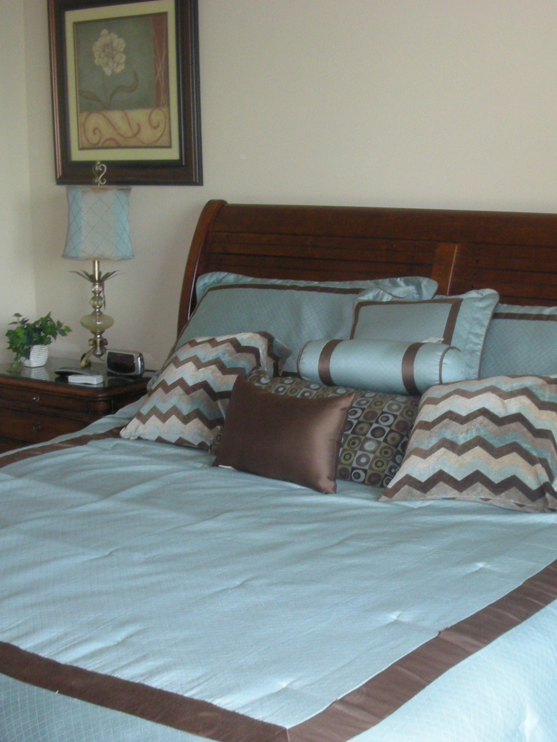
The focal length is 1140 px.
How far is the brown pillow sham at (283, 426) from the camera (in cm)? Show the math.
Edge pixels: (225, 419), (340, 442)
Physical size ≈ 30.2 cm
Size in pixels = sqrt((340 - 225)^2 + (442 - 419)^2) = 117 px
Distance = focal length * physical size / size in pixels = 1140 * 30.2 / 117 = 294.3 cm
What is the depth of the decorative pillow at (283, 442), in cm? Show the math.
Edge pixels: (225, 419), (340, 441)
Physical size ≈ 30.2 cm
Size in pixels = sqrt((340 - 225)^2 + (441 - 419)^2) = 117 px
Distance = focal length * physical size / size in pixels = 1140 * 30.2 / 117 = 294.3 cm
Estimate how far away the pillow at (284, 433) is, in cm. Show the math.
Edge pixels: (224, 420), (339, 443)
Physical size ≈ 30.2 cm
Size in pixels = sqrt((339 - 224)^2 + (443 - 420)^2) = 117 px
Distance = focal length * physical size / size in pixels = 1140 * 30.2 / 117 = 294.3 cm
